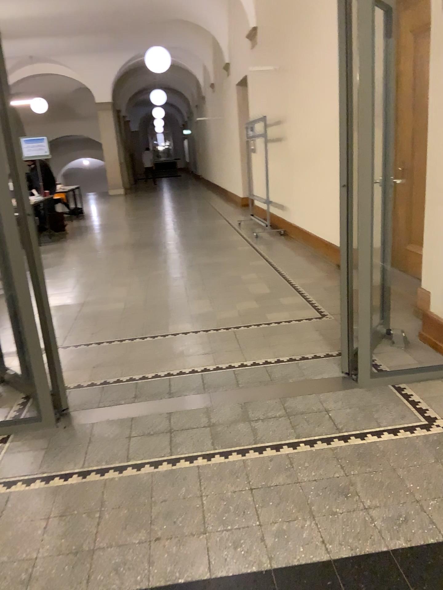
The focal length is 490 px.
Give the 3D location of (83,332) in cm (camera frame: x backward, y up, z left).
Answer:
(-396, -35, 111)

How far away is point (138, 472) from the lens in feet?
7.04

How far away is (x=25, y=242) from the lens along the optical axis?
8.04ft

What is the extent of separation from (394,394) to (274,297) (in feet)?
6.32

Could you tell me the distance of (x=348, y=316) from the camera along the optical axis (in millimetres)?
2658

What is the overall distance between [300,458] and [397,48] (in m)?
3.74

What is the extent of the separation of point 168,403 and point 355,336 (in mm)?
1089

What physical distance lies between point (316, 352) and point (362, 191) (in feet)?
3.91

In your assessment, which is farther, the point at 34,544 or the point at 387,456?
the point at 387,456

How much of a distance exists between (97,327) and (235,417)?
1895mm

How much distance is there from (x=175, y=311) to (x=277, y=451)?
87.3 inches

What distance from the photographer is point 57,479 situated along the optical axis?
2.14 meters

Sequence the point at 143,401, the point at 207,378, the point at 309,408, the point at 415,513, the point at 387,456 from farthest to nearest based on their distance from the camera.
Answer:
the point at 207,378
the point at 143,401
the point at 309,408
the point at 387,456
the point at 415,513

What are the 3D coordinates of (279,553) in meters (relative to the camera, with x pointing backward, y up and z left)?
(-1.67, -0.90, -0.20)

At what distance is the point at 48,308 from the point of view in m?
2.57

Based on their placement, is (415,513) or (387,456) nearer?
(415,513)

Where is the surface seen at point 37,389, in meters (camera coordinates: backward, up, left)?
(-2.56, -0.53, 0.96)

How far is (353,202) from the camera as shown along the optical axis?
247cm

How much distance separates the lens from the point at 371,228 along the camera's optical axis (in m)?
2.50

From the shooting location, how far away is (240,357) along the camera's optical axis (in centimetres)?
325

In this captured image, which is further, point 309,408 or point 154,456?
point 309,408

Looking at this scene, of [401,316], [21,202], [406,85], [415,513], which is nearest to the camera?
[415,513]

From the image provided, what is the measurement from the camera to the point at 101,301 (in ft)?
15.4
